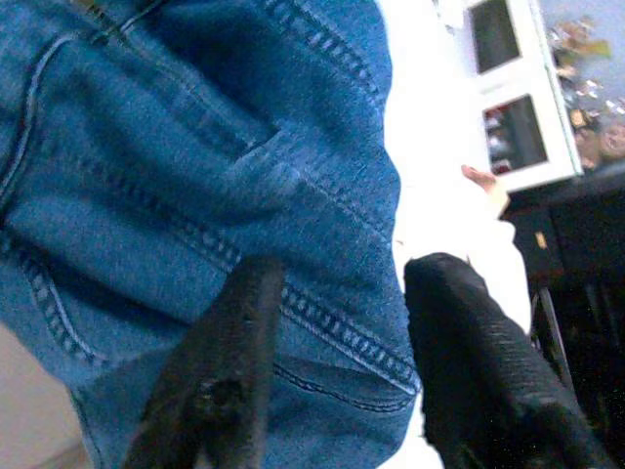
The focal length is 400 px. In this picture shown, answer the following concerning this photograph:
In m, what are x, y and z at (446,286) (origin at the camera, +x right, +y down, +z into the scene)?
(0.028, 0.011, 0.080)

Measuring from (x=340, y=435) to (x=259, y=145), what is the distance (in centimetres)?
11.0

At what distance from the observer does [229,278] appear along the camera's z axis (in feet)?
0.279

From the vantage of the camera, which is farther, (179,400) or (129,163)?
(129,163)

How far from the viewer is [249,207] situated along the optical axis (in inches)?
4.65

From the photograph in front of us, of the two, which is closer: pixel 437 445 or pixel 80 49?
pixel 437 445

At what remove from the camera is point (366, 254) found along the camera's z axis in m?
0.121

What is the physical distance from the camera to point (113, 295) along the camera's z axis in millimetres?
138

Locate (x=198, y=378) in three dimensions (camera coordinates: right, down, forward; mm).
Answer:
(-18, 23, 60)

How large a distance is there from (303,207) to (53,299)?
0.324 feet

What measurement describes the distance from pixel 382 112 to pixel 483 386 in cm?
8.9

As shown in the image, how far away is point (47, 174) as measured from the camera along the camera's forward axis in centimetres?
13.0

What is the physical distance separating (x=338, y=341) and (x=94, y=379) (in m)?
0.098

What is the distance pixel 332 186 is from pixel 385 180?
0.019 meters

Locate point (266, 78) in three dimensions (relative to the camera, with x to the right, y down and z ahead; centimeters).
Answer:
(-1.4, -4.8, 12.2)

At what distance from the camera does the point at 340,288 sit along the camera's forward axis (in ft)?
0.401

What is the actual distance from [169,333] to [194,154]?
0.062 meters

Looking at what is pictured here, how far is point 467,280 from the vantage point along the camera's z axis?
8.0 cm

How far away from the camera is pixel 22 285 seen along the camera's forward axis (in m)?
0.142

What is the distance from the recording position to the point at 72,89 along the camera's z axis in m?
0.120

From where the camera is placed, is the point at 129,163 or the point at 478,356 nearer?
the point at 478,356
